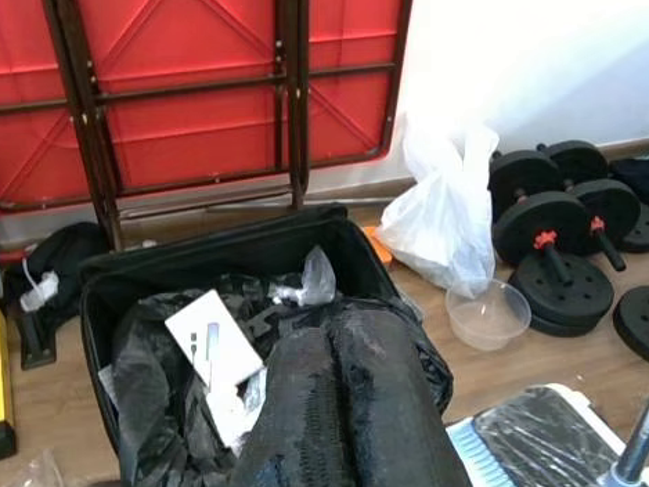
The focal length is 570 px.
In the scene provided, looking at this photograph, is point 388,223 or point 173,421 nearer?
point 173,421

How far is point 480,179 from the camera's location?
1200mm

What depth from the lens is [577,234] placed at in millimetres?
1268

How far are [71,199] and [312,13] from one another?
0.594 metres

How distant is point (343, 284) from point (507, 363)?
386 millimetres

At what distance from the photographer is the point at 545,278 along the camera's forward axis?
121.8cm

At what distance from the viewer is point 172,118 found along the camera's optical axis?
1.075m

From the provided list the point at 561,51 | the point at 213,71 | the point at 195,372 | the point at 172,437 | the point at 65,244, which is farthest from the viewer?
the point at 561,51

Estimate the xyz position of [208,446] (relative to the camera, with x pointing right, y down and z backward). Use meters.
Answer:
(-0.170, 0.298, -0.817)

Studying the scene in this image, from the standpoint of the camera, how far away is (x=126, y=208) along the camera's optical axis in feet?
3.848

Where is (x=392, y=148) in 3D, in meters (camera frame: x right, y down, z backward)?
(0.162, -0.226, -1.362)

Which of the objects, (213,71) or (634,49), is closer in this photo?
(213,71)

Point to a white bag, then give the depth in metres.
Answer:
(444, 215), 1.234 metres

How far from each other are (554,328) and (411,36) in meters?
0.682

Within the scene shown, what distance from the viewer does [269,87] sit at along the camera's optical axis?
1.098 meters

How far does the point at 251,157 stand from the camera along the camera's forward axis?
118.6 cm

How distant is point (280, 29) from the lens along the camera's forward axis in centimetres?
101.2

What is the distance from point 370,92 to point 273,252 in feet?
1.398
